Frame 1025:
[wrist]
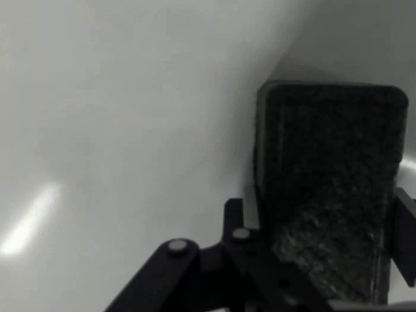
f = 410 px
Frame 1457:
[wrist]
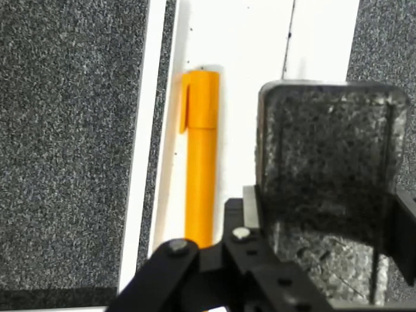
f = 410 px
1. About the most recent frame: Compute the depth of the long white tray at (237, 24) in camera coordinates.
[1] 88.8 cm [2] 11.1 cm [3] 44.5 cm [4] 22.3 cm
[4] 22.3 cm
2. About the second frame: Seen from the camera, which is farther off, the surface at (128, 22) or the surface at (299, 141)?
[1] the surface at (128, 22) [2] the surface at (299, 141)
[1] the surface at (128, 22)
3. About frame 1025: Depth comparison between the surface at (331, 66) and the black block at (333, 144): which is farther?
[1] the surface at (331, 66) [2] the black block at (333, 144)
[1] the surface at (331, 66)
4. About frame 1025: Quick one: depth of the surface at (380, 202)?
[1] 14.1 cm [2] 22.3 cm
[1] 14.1 cm
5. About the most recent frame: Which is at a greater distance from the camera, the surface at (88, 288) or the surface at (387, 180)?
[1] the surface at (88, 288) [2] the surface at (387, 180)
[1] the surface at (88, 288)
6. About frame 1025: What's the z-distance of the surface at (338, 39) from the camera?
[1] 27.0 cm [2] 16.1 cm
[2] 16.1 cm
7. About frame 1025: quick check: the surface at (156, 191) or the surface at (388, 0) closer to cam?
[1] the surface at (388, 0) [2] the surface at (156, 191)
[1] the surface at (388, 0)
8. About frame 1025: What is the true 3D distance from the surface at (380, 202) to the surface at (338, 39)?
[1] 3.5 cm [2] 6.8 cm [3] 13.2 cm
[2] 6.8 cm
